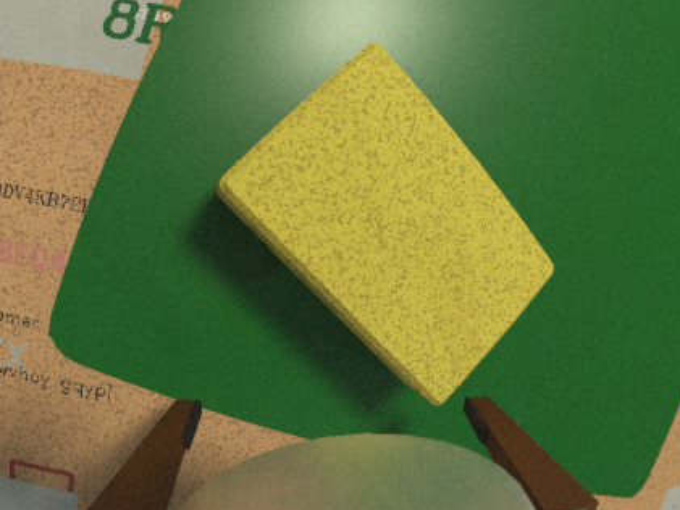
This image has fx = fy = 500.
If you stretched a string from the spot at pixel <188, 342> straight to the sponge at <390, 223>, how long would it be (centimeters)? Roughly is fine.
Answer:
8
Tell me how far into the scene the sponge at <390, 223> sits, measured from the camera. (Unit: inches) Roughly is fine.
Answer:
6
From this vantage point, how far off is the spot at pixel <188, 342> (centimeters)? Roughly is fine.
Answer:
17
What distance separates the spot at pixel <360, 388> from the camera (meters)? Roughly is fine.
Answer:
0.19
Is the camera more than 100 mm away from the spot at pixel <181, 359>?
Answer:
Yep
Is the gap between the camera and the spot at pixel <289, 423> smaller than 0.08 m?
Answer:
Nope
